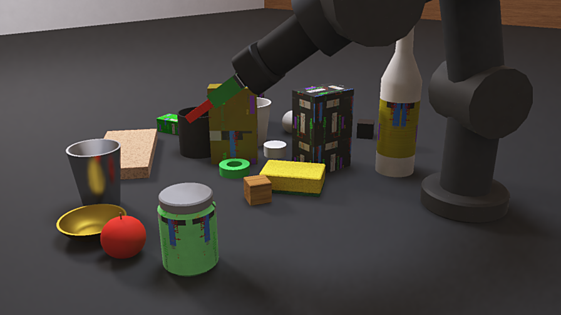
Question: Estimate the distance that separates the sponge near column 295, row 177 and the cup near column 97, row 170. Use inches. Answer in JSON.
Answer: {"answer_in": 13.2}

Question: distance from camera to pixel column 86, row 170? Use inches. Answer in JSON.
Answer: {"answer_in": 32.1}

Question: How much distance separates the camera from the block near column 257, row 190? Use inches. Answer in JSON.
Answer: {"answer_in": 34.3}

